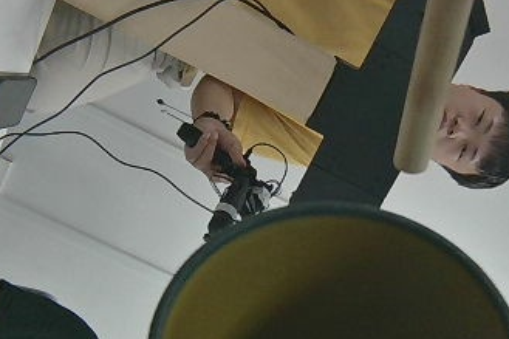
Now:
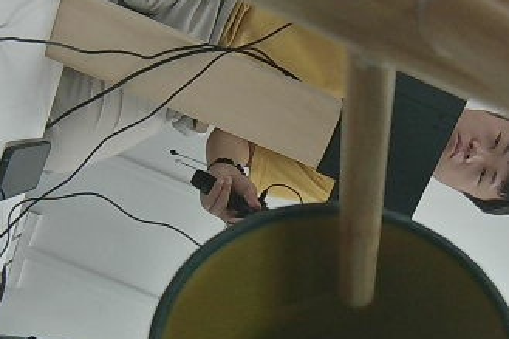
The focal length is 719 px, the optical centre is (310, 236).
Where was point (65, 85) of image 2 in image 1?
[55, 21]
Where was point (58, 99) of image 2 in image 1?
[47, 35]
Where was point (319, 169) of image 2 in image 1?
[308, 125]
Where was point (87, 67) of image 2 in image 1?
[80, 1]
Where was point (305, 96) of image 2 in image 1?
[300, 49]
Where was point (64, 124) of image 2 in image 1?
[51, 61]
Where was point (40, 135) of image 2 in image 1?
[27, 70]
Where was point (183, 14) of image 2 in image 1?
out of view
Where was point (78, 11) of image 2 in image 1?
out of view
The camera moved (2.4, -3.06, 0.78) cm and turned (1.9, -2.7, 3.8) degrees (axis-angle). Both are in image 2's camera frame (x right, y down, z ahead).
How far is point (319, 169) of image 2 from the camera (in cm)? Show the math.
In image 1: (308, 125)
Lens distortion: small
With the camera's turn undone = (308, 125) rotated by (-1.9, 2.7, -3.8) degrees = (335, 148)
Disparity in y = 148 − 169 = -21 px
Pixels from centre = 148 − 236 = -88 px
Depth = (focal length × move down − pixels from centre × move ahead) ÷ disparity = (719 × (-3.06) − (-88) × 0.78) ÷ (-21) = (-2200.14 − (-68.64)) ÷ (-21) = -2131.5 ÷ (-21) = 101.5 cm
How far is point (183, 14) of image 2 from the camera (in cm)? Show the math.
In image 1: out of view, so can't triangulate
Depth by eye ≈ 133.5 cm
